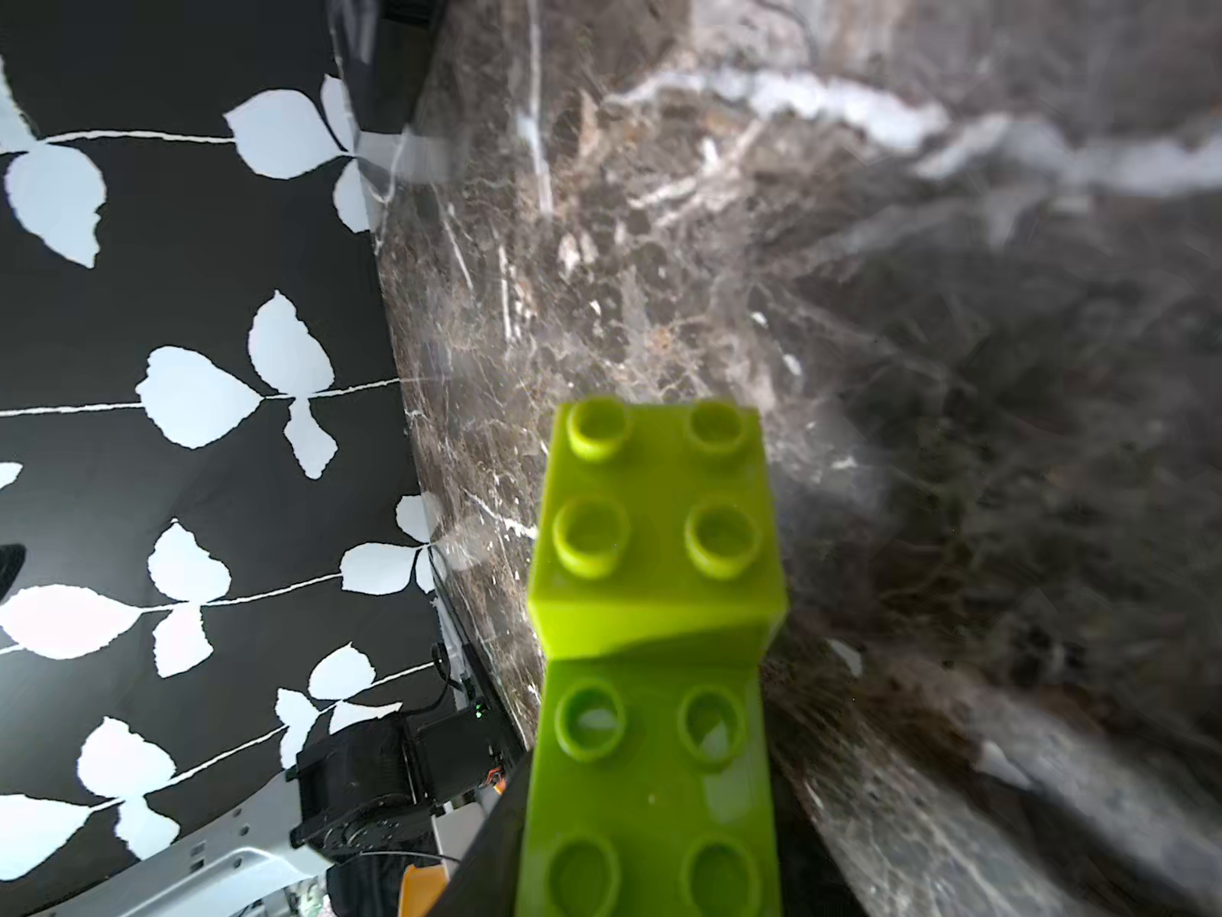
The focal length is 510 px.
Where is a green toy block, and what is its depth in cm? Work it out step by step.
Position in the image: (650, 816)
Edge pixels: (529, 787), (769, 787)
Span in pixels = 769 - 529 = 240 px
Actual span: about 3.1 cm
Distance from the camera = focal length * actual span / span in pixels = 510 * 3.1 / 240 = 6.6 cm
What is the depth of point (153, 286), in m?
0.505
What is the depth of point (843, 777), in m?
0.111
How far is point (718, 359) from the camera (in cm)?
11.7
